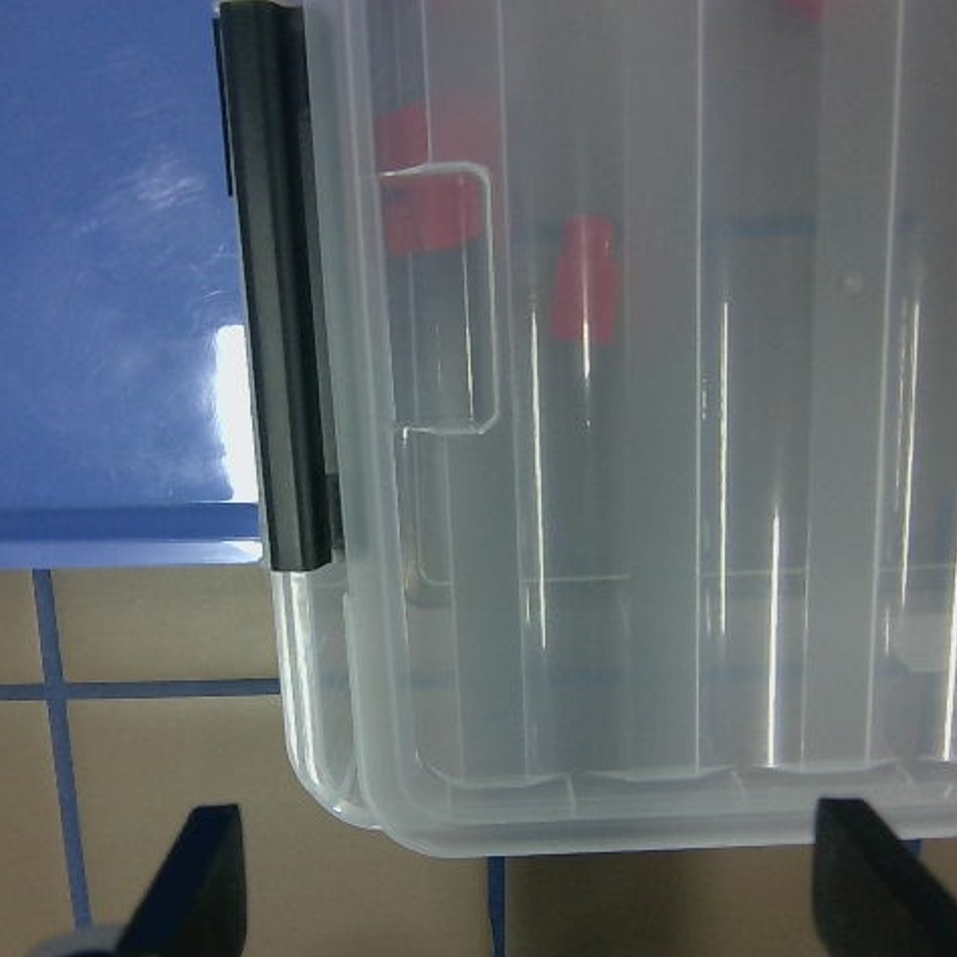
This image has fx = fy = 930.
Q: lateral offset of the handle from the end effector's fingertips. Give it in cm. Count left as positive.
6.5
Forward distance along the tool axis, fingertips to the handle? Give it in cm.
13.9
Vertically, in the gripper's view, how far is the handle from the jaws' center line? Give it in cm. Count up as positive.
10.6
